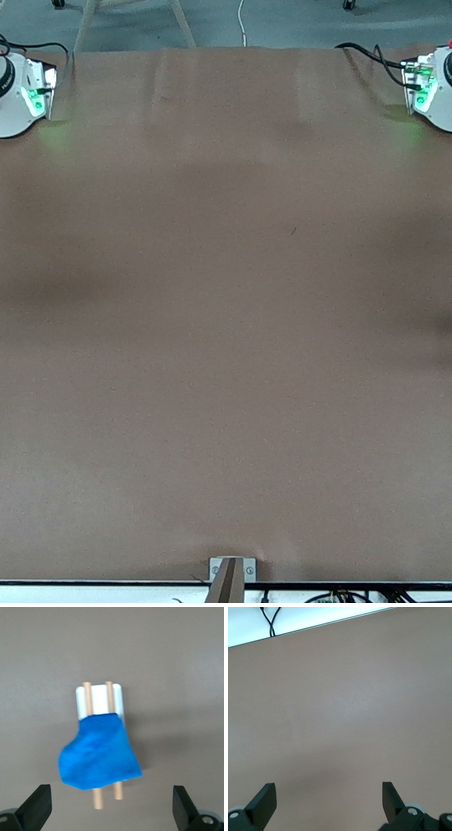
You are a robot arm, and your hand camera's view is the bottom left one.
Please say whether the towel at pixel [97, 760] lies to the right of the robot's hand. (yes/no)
no
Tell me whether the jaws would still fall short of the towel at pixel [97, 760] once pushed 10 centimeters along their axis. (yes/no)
yes
